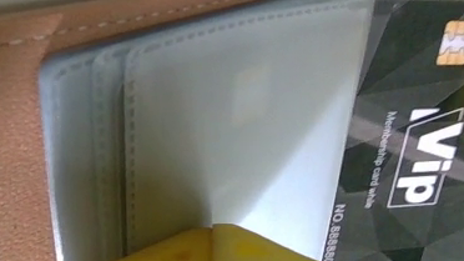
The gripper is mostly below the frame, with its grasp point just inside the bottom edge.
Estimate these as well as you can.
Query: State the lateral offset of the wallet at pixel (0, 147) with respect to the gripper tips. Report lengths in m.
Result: left 0.029
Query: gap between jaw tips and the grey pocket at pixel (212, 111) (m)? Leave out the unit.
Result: 0.029
